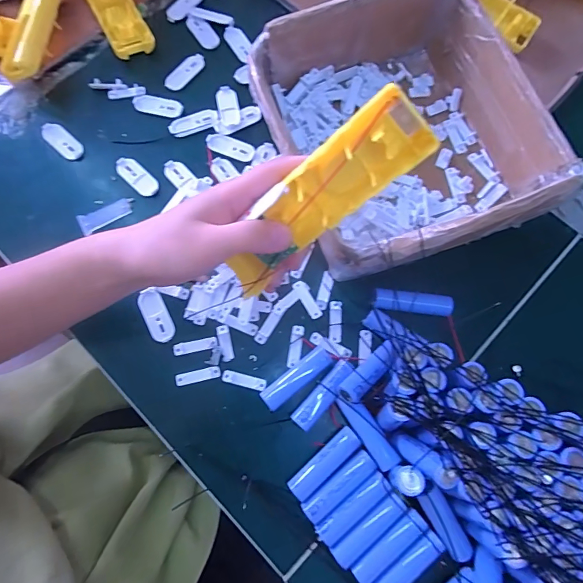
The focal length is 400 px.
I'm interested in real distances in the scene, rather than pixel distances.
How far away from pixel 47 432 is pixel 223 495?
190 millimetres

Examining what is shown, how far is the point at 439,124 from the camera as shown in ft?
1.28

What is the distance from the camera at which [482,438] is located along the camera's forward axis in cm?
27.9

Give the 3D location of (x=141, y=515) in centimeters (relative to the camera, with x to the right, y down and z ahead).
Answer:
(-14.6, 21.7, 38.7)

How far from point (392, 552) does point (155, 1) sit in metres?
0.58

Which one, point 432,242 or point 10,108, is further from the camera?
point 10,108

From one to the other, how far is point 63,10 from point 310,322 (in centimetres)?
44.3

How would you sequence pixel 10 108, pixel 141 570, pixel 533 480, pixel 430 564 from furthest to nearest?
pixel 10 108, pixel 141 570, pixel 430 564, pixel 533 480

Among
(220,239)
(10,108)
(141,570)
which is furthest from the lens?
(10,108)

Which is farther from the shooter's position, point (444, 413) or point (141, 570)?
point (141, 570)

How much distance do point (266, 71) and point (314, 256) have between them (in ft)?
0.57

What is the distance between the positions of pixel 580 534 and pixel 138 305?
1.193 ft

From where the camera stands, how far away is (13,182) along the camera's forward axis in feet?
1.25

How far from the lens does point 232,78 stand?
41.6cm

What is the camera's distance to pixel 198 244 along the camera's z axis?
9.22 inches

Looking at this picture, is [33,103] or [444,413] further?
[33,103]

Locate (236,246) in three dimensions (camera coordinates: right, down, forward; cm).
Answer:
(-3.3, -2.7, 23.4)

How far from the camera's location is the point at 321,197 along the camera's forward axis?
0.24 m

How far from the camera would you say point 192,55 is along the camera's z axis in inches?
16.56

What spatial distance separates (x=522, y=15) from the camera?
43.2cm

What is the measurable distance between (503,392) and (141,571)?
341 millimetres

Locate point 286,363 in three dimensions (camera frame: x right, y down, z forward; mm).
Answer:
(-5, 63, 350)

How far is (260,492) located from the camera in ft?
1.08
